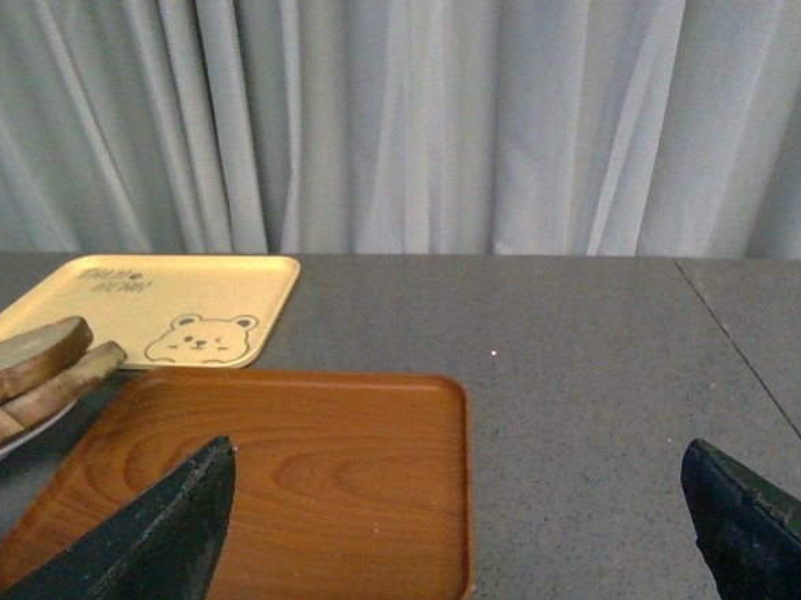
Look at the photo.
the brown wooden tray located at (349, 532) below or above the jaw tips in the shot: below
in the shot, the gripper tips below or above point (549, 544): above
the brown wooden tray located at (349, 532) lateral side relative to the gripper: left
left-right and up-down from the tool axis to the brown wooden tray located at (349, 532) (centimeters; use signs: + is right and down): -5.3, 23.2
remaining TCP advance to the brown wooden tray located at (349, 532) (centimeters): 17.3
